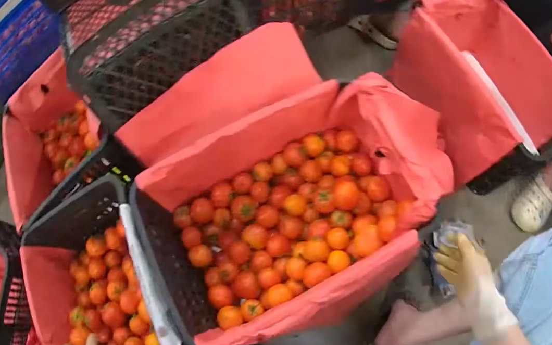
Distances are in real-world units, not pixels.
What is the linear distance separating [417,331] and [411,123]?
0.408 metres

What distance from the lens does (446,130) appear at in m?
0.734

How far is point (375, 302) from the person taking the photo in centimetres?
70.0

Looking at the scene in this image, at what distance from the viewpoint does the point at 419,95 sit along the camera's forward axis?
31.23 inches

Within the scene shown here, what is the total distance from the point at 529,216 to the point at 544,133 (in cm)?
27.3

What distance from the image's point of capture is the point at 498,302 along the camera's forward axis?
332 millimetres

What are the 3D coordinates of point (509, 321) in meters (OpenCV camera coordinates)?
(0.301, 0.196, 0.307)

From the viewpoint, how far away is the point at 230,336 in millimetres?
445

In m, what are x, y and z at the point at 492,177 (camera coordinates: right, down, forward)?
(0.537, 0.001, 0.676)

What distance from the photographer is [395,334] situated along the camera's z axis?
0.549 m

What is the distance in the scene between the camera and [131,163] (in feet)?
2.388

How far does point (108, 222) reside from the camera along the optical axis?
2.408ft

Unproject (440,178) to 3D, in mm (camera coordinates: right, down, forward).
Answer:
(352, 6, 631)

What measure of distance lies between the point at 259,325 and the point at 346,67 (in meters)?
0.881

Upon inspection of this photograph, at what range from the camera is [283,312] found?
0.454 metres
